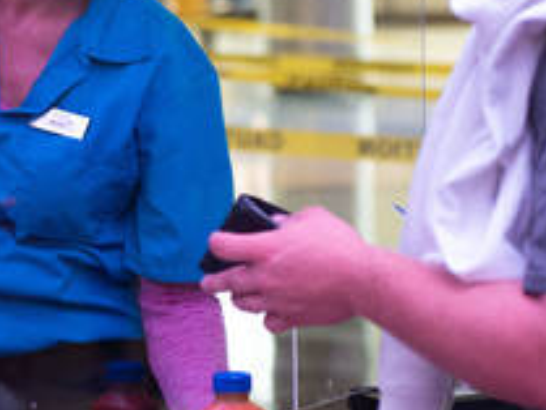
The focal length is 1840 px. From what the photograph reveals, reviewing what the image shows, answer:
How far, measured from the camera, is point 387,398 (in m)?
1.89

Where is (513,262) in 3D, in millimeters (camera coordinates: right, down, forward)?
(196, 47, 1544)

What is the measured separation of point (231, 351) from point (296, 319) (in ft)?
2.70

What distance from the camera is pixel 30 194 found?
2.11m

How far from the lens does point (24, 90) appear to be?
2.13 meters

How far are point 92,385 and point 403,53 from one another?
17.3 ft

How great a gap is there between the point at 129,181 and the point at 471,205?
26.5 inches

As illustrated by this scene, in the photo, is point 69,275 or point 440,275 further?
point 69,275

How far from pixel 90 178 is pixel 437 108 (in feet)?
1.88

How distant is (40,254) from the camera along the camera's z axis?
7.05 ft

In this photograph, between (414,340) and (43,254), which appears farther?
(43,254)

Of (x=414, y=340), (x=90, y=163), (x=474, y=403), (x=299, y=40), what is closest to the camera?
(x=414, y=340)

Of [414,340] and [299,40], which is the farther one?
[299,40]

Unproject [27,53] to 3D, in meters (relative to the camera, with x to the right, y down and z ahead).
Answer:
(-0.29, -0.18, 2.15)

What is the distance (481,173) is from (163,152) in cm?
66

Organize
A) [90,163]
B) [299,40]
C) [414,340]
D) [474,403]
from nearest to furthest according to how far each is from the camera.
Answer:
[414,340] → [90,163] → [474,403] → [299,40]

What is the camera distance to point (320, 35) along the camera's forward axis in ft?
23.7

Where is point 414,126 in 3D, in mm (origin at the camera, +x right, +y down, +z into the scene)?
(512, -288, 6819)

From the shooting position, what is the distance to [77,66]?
2.15m

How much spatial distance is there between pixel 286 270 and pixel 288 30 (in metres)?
5.46

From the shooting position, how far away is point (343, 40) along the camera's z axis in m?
7.35

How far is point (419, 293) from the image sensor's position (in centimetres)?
156

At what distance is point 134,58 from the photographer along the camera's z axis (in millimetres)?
2180
